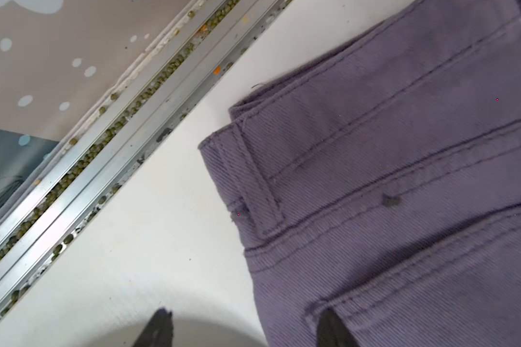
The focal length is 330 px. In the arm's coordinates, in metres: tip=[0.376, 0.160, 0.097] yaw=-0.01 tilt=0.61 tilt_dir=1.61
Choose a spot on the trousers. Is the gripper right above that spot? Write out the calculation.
Trousers: at (432, 194)
Going straight down, the gripper lands at: (246, 268)
Error right in the image ≈ 0.089 m
Error up in the image ≈ 0.033 m
Image right, in the arm's axes = (cos(yaw), sin(yaw)) = (cos(-0.01), sin(-0.01)) = (1.000, -0.010)
Image up, in the arm's axes = (-sin(yaw), cos(yaw)) = (0.010, 1.000)
Move = error right · image right + error up · image up = 0.089 · (1.000, -0.010) + 0.033 · (0.010, 1.000) = (0.089, 0.032) m
Target = tip + move = (0.376, 0.160) + (0.089, 0.032) = (0.465, 0.192) m
Length of the move = √(0.089² + 0.032²) = 0.095 m
Lined up (within 0.02 m)? 0.095 ≥ 0.02, so no
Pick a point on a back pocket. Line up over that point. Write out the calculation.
Back pocket: at (502, 330)
Going straight down, the gripper lands at: (246, 268)
Error right in the image ≈ 0.113 m
Error up in the image ≈ -0.024 m
Image right, in the arm's axes = (cos(yaw), sin(yaw)) = (cos(-0.01), sin(-0.01)) = (1.000, -0.010)
Image up, in the arm's axes = (-sin(yaw), cos(yaw)) = (0.010, 1.000)
Move = error right · image right + error up · image up = 0.113 · (1.000, -0.010) + (-0.024) · (0.010, 1.000) = (0.113, -0.025) m
Target = tip + move = (0.376, 0.160) + (0.113, -0.025) = (0.489, 0.135) m
Length of the move = √(0.113² + (-0.025)²) = 0.116 m
Already lined up (within 0.02 m)? 0.116 ≥ 0.02, so no
